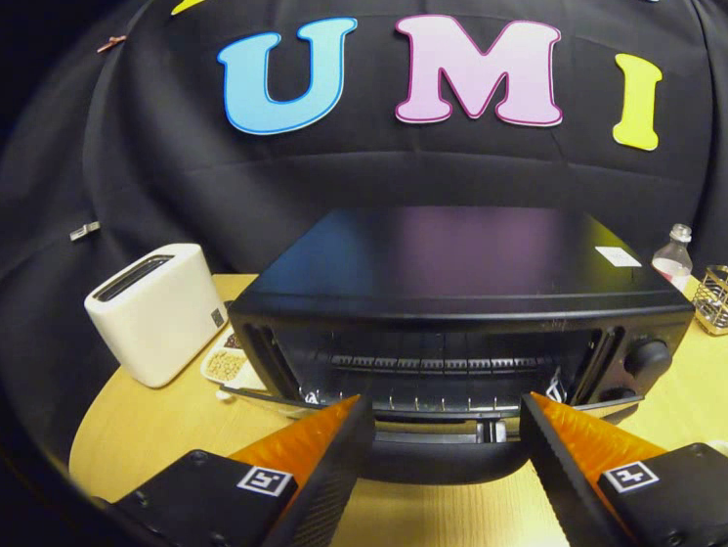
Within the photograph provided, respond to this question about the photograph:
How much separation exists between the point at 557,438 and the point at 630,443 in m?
0.028

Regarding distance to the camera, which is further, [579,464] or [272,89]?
[272,89]

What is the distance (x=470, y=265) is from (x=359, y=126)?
1.657 feet

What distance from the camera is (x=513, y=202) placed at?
2.024ft

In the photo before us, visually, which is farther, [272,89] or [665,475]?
[272,89]

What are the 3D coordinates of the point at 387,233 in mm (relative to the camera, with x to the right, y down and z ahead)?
(20, -41, 286)

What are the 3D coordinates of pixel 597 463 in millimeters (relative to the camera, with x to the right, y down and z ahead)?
(66, 69, 61)

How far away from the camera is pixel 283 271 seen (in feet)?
0.791

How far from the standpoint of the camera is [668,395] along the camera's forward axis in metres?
0.222

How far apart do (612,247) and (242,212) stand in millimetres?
701

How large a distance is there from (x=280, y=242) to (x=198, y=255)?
1.027 feet

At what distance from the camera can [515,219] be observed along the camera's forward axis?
290mm

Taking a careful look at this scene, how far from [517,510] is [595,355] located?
172mm

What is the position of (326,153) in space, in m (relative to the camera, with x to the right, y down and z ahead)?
(-0.088, -0.279, 0.616)

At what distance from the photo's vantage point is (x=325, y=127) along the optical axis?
591 millimetres

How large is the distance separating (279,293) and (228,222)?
585 millimetres

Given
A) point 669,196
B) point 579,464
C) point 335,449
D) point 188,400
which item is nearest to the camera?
point 579,464

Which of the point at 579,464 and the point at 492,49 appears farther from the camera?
the point at 492,49

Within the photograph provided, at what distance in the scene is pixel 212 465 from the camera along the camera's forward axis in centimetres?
7.3

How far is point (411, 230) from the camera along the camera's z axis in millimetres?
288

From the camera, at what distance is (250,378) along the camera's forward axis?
35.2cm

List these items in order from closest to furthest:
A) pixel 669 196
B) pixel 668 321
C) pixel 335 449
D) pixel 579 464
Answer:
pixel 579 464 → pixel 335 449 → pixel 668 321 → pixel 669 196

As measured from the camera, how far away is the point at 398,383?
0.310m
